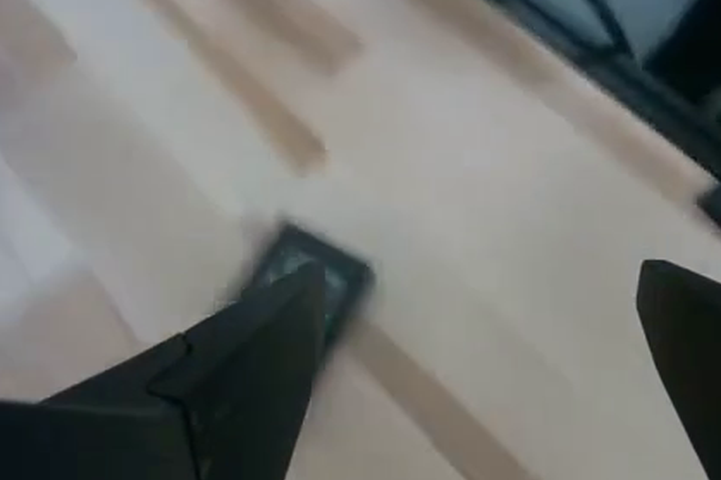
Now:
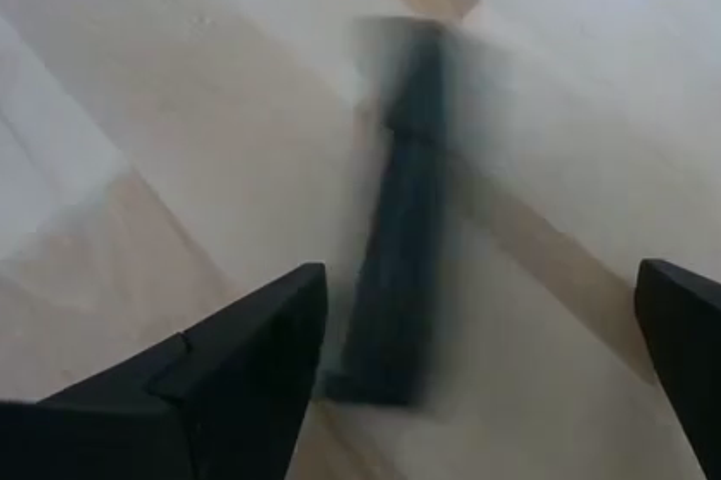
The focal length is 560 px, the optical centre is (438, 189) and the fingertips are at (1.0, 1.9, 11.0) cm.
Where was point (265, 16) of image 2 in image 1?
[182, 157]
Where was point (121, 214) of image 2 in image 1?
[72, 297]
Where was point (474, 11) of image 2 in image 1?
[324, 159]
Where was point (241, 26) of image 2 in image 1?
[166, 164]
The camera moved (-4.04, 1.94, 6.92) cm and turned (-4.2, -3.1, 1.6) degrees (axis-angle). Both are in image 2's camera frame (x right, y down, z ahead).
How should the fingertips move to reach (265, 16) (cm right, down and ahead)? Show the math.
In image 1: (182, 157)
Lens distortion: small
With the camera's turn undone = (182, 157) rotated by (4.2, 3.1, -1.6) degrees = (215, 123)
Disparity in y = 123 − 16 = 107 px
Pixels from centre = 123 − 189 = -66 px
Depth = (focal length × move down − pixels from centre × move ahead) ÷ disparity = (560 × 1.94 − (-66) × 6.92) ÷ 107 = (1086.4 − (-456.72)) ÷ 107 = 1543.12 ÷ 107 = 14.4 cm
Right of the camera = (x − centre x) × depth ÷ focal length = (265 − 438) × 14.4 ÷ 560 = -4.4 cm
Down from the camera = (y − centre y) × depth ÷ focal length = (16 − 189) × 14.4 ÷ 560 = -4.4 cm
Offset = (right, down, depth) − fingertips = (-4.4, -4.4, 14.4) − (1.0, 1.9, 11.0) = (-5.4, -6.3, 3.4) cm
Between the fingers? no
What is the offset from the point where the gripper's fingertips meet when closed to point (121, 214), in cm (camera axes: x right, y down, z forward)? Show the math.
In image 1: (72, 297)
Lens distortion: small
With the camera's turn undone = (72, 297) rotated by (4.2, 3.1, -1.6) degrees = (120, 261)
Disparity in y = 261 − 214 = 47 px
Pixels from centre = 261 − 189 = 72 px
Depth = (focal length × move down − pixels from centre × move ahead) ÷ disparity = (560 × 1.94 − 72 × 6.92) ÷ 47 = (1086.4 − 498.24) ÷ 47 = 588.16 ÷ 47 = 12.5 cm
Right of the camera = (x − centre x) × depth ÷ focal length = (121 − 438) × 12.5 ÷ 560 = -7.1 cm
Down from the camera = (y − centre y) × depth ÷ focal length = (214 − 189) × 12.5 ÷ 560 = 0.6 cm
Offset = (right, down, depth) − fingertips = (-7.1, 0.6, 12.5) − (1.0, 1.9, 11.0) = (-8.1, -1.3, 1.5) cm
Between the fingers? no
